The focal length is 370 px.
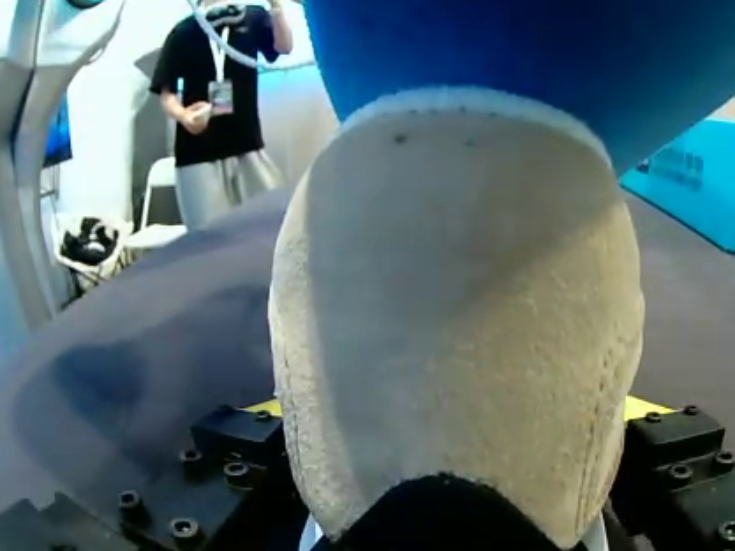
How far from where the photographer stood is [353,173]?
0.062 metres

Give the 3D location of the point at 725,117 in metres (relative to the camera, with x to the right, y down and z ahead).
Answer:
(1.674, -0.780, 1.030)

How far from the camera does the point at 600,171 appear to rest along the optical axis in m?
0.055

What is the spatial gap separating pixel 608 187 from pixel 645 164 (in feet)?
1.824

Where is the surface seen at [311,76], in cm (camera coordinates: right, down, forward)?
(-37.0, -109.0, 185.7)

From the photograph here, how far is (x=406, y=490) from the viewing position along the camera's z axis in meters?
0.053

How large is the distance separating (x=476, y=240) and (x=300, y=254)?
0.032m

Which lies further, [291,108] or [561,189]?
[291,108]

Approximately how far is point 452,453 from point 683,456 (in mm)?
56

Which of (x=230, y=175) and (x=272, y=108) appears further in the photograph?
(x=272, y=108)

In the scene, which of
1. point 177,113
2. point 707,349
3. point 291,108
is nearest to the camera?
point 707,349

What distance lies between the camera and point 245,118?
4.307 ft

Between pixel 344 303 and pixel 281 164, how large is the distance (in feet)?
7.145

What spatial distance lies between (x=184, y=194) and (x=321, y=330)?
1.428 meters

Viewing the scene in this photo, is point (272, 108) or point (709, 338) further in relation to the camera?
point (272, 108)

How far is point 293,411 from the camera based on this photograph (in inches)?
2.71

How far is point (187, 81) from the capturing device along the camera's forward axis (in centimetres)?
121.4

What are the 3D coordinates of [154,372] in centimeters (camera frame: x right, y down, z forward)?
(-13.1, 5.7, 19.2)

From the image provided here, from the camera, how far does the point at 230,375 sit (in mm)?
188

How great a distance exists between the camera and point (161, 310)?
262 mm

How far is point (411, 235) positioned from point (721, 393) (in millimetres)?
182

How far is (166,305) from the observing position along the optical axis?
0.269m

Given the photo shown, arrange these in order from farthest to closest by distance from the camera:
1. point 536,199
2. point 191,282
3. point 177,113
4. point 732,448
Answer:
point 177,113
point 191,282
point 732,448
point 536,199
